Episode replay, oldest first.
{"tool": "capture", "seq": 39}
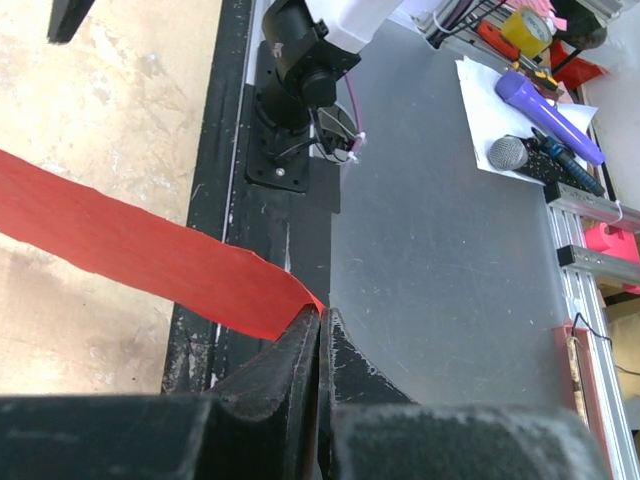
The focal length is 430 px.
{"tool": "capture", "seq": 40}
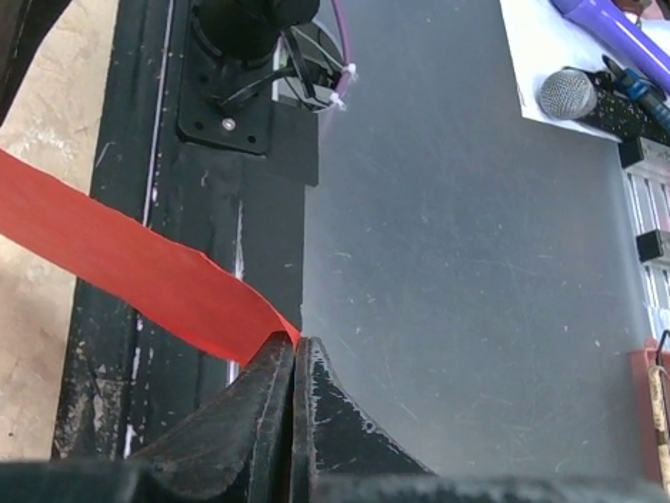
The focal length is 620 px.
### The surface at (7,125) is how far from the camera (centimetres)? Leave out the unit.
38.2

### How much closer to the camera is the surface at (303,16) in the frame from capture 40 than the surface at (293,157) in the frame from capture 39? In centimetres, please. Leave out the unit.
8.3

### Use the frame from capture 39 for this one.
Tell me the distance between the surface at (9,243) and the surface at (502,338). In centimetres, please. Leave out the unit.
52.6

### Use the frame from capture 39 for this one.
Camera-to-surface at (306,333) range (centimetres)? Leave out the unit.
11.1

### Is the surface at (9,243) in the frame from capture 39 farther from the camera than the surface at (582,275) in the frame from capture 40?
No.

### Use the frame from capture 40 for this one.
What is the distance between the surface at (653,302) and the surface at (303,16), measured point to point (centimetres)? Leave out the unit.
47.1

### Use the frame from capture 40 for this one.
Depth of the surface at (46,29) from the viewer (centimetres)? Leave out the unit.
15.9

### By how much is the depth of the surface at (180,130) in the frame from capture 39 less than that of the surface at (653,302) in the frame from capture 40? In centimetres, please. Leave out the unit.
18.7

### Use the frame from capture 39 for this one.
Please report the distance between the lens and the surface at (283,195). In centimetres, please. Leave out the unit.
47.1

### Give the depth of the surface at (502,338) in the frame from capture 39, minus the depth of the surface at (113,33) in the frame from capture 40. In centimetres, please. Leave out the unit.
9.8

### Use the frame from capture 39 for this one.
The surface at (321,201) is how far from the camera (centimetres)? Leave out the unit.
49.0

